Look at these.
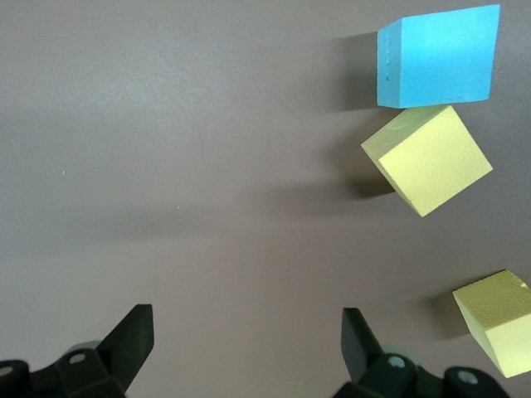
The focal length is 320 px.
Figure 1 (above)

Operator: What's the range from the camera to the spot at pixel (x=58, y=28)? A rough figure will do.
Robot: ~276 millimetres
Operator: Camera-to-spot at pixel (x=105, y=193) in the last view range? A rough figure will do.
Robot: ~324 millimetres
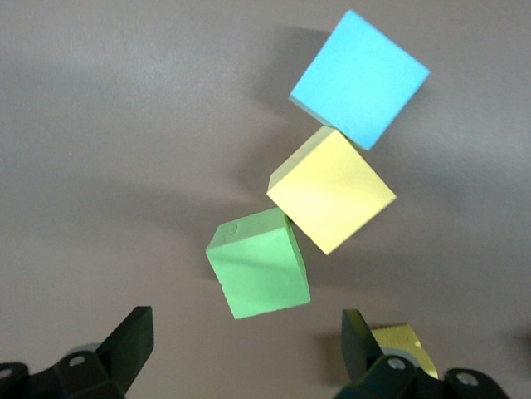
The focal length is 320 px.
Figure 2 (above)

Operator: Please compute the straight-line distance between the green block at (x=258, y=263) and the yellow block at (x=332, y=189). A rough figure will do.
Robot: ~73 millimetres
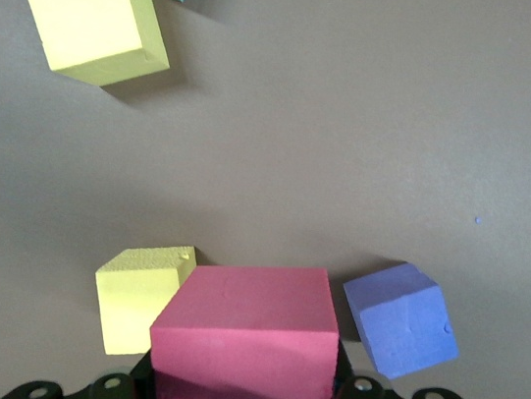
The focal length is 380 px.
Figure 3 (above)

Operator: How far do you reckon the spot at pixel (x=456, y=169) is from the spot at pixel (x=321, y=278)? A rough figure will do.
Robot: ~209 millimetres
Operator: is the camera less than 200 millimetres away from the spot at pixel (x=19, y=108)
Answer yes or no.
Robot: no
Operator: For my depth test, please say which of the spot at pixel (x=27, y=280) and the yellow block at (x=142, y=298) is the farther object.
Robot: the spot at pixel (x=27, y=280)
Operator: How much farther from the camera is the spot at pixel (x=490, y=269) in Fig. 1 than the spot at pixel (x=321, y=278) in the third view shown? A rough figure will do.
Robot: 175 millimetres
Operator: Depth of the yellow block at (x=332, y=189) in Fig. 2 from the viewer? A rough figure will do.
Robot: ~208 millimetres
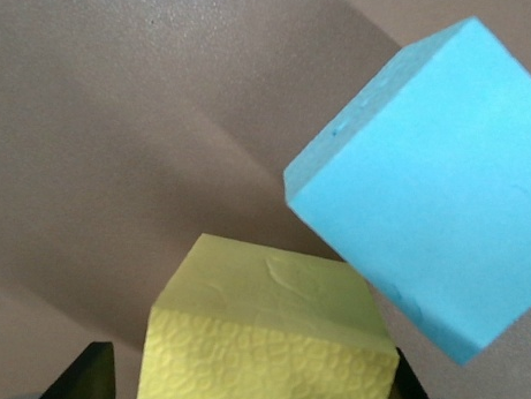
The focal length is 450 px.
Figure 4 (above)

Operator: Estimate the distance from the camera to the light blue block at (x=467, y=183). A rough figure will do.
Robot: ~97 millimetres
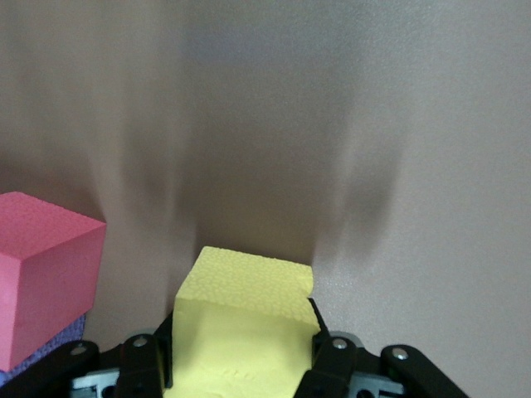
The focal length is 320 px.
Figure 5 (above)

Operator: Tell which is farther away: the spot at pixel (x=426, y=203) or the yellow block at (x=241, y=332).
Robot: the spot at pixel (x=426, y=203)
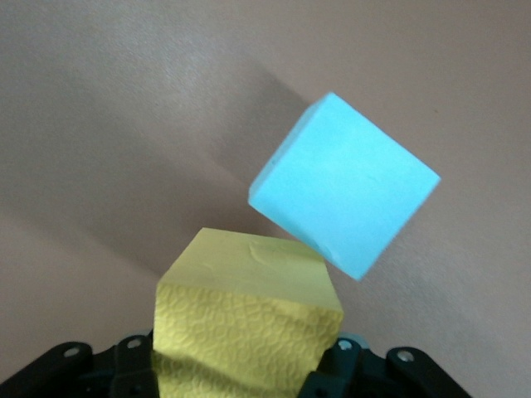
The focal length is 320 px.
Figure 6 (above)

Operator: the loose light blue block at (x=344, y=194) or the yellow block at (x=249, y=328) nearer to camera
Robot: the yellow block
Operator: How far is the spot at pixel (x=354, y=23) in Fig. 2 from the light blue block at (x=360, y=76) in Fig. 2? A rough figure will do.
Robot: ~29 millimetres
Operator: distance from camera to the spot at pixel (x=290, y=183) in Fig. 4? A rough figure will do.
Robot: ~117 millimetres
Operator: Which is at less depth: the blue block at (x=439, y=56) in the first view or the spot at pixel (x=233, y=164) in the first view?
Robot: the blue block at (x=439, y=56) in the first view
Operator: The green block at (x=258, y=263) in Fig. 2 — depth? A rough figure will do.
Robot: ~227 millimetres
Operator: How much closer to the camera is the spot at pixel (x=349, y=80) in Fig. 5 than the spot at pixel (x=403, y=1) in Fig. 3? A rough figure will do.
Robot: 138 millimetres
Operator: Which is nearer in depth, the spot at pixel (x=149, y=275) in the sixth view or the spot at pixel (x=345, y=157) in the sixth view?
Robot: the spot at pixel (x=345, y=157) in the sixth view
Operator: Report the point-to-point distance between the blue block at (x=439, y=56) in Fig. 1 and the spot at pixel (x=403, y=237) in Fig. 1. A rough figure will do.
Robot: ~175 millimetres
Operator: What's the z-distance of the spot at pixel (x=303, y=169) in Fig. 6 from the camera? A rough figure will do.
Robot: ~131 millimetres
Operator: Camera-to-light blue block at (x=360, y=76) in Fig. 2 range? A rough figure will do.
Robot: ~191 millimetres
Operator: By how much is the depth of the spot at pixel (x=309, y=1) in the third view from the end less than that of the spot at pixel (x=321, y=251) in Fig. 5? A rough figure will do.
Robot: 24 millimetres
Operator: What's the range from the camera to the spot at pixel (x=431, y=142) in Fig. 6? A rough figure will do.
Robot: ~197 millimetres
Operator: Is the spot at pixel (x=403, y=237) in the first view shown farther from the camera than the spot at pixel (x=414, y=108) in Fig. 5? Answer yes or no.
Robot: yes
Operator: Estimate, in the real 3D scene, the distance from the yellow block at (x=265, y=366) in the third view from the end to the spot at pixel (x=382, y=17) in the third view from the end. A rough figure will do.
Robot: ~118 millimetres
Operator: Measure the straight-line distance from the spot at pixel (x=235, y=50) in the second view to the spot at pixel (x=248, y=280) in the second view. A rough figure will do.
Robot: ~175 millimetres
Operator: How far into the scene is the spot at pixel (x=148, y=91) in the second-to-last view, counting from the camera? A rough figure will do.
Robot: ~170 millimetres
